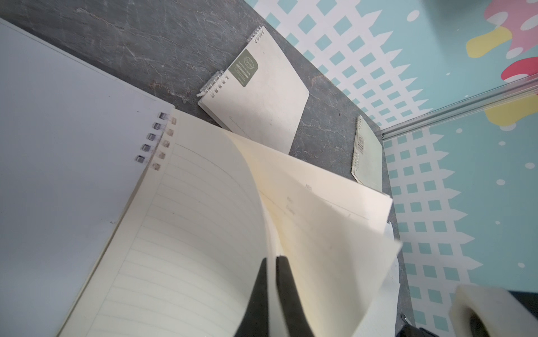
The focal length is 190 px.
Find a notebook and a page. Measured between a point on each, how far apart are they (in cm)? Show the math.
Notebook: at (255, 96), depth ≈ 29.2 cm
Page: at (172, 280), depth ≈ 16.8 cm
Difference across the image ≈ 20.5 cm
Depth difference = 29.2 - 16.8 = 12.4 cm
Total distance = √(difference across the image² + depth difference²) = √(20.5² + 12.4²) = 24.0 cm
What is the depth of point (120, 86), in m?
0.18
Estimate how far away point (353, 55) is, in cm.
47.1
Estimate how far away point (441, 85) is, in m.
0.54
